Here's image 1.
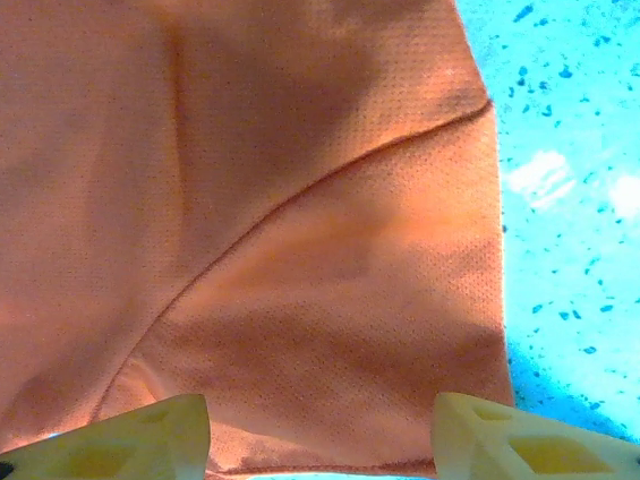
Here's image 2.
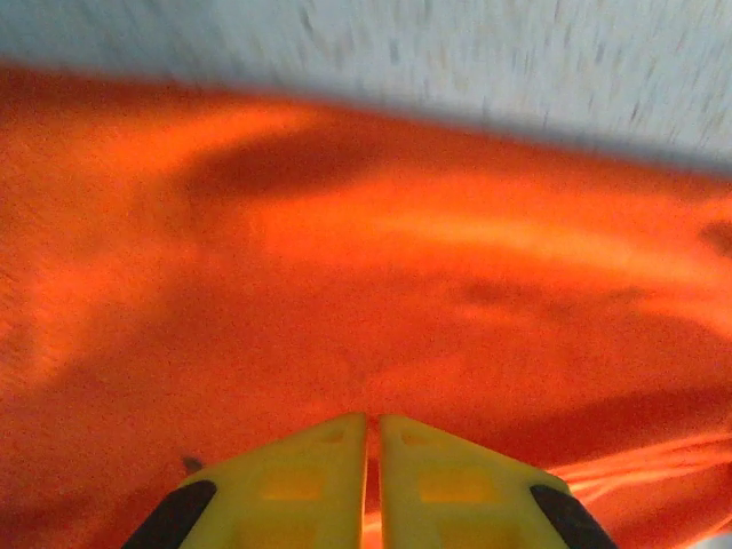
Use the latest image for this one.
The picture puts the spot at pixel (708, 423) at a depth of 23.6 centimeters.
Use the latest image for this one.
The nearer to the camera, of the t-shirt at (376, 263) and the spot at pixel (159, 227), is the spot at pixel (159, 227).
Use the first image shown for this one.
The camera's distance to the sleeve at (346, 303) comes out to 14.0 centimeters.
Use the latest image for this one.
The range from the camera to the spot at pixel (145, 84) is 10.4 centimeters.
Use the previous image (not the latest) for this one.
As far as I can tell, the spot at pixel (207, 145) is 12.3 centimeters from the camera.
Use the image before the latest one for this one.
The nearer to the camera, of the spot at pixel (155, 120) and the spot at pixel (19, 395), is the spot at pixel (155, 120).
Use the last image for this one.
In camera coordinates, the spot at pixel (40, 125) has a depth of 9.9 centimeters.
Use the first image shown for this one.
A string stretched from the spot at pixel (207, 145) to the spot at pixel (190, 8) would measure 3.4 centimeters.
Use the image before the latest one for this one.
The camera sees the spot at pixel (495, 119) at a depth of 10.9 centimeters.
